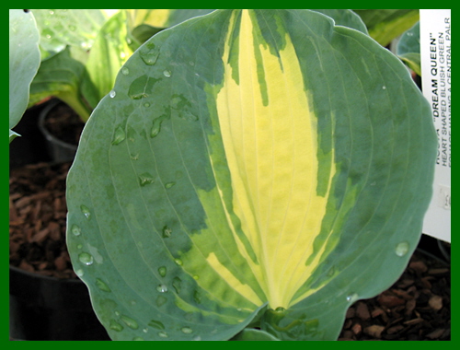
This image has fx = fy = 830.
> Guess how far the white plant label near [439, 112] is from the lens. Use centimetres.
35.9
